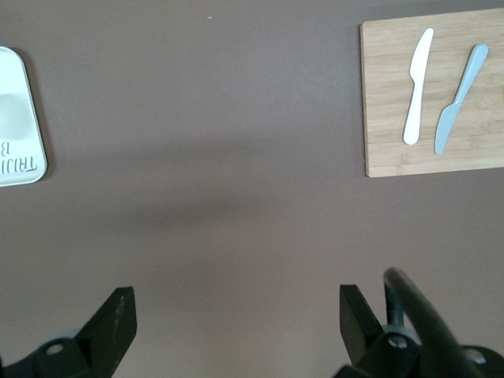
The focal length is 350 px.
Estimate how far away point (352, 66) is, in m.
0.537
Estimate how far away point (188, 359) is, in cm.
63.1
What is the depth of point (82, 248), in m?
0.601
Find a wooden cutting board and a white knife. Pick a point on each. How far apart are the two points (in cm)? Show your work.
Wooden cutting board: pixel (491, 135), depth ~ 53.7 cm
White knife: pixel (417, 68), depth ~ 51.9 cm
Difference across the image ~ 16.0 cm
Depth difference = 53.7 - 51.9 = 1.8 cm
Straight-line distance = sqrt(difference across the image**2 + depth difference**2) = sqrt(16.0**2 + 1.8**2) = 16.1 cm
